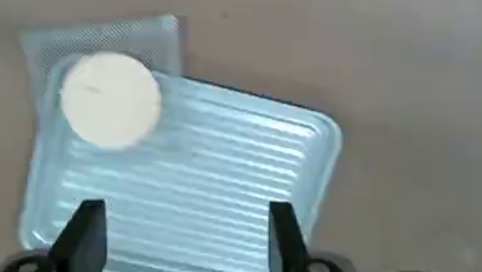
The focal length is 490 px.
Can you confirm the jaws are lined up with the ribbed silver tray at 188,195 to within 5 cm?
No
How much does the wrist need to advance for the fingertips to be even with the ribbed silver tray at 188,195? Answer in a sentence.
The forward distance from the fingertips along the approach axis to the ribbed silver tray at 188,195 is 27.8 cm.
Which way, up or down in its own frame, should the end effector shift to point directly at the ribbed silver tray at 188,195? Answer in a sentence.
To aim directly at the ribbed silver tray at 188,195, the end effector must shift, in its own frame, down.
